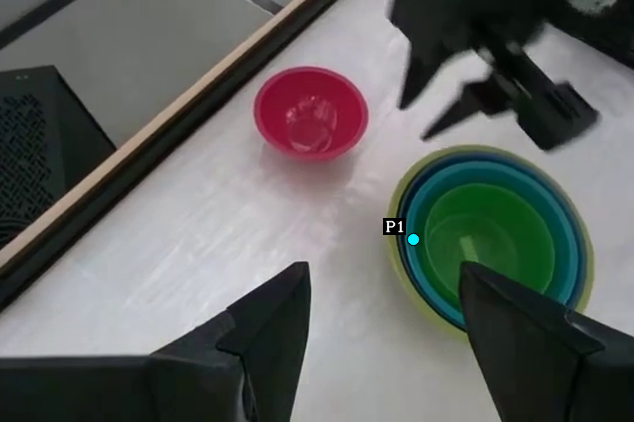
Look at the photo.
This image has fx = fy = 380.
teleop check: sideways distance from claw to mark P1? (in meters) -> 0.045 m right
